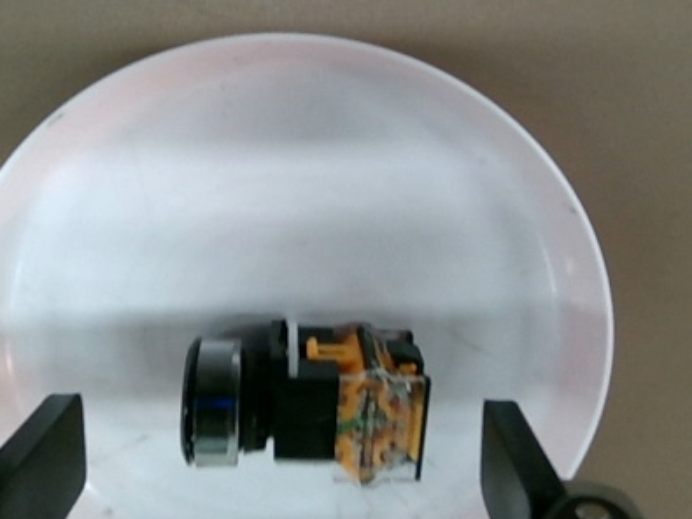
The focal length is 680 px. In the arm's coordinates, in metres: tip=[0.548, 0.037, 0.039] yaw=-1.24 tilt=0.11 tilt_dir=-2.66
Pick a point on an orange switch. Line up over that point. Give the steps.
Orange switch: pixel (303, 404)
Spot straight below the gripper: (291, 381)
Error right in the picture ≈ 0.004 m
Error up in the picture ≈ -0.007 m
Picture right, in the arm's axes = (cos(yaw), sin(yaw)) = (cos(-1.24), sin(-1.24)) = (0.325, -0.946)
Picture up, in the arm's axes = (-sin(yaw), cos(yaw)) = (0.946, 0.325)
Move = error right · picture right + error up · picture up = 0.004 · (0.325, -0.946) + (-0.007) · (0.946, 0.325) = (-0.005, -0.006) m
New position = tip + move = (0.548, 0.037) + (-0.005, -0.006) = (0.543, 0.031) m
Distance to move = √((-0.005)² + (-0.006)²) = 0.008 m
Lined up already (within 0.02 m)? 0.008 < 0.02, so yes
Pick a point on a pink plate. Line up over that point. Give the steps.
Pink plate: pixel (277, 167)
Spot straight below the gripper: (291, 381)
Error right in the picture ≈ -0.003 m
Error up in the picture ≈ 0.053 m
Picture right, in the arm's axes = (cos(yaw), sin(yaw)) = (cos(-1.24), sin(-1.24)) = (0.325, -0.946)
Picture up, in the arm's axes = (-sin(yaw), cos(yaw)) = (0.946, 0.325)
Move = error right · picture right + error up · picture up = -0.003 · (0.325, -0.946) + 0.053 · (0.946, 0.325) = (0.049, 0.020) m
New position = tip + move = (0.548, 0.037) + (0.049, 0.020) = (0.597, 0.057) m
Distance to move = √(0.049² + 0.020²) = 0.053 m
Lined up already (within 0.02 m)? 0.053 ≥ 0.02, so no
